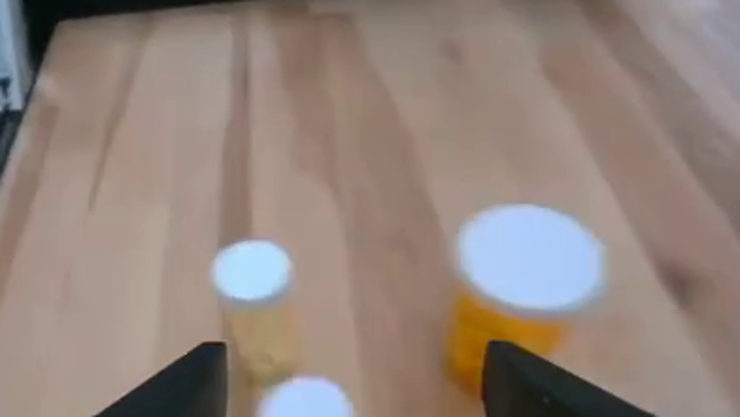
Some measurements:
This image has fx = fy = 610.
> I'd like the distance from the camera to the wide bottle seen at column 521, row 302. Use a full sentence.
Looking through the camera, the wide bottle seen at column 521, row 302 is about 8 inches away.
> How much is the distance from the surface at column 435, row 265 to the yellowish bottle seen at column 252, row 302? Use a full sentence.
Between the surface at column 435, row 265 and the yellowish bottle seen at column 252, row 302, the distance is 4 inches.
> I'm wondering how far the wide bottle seen at column 521, row 302 is from the surface at column 593, row 357. Use a full sentence.
The direct distance between the surface at column 593, row 357 and the wide bottle seen at column 521, row 302 works out to 3 inches.
> Give the depth of the yellowish bottle seen at column 252, row 302 relative to the camera. Use a full sentence.
The distance from the camera to the yellowish bottle seen at column 252, row 302 is 8 inches.
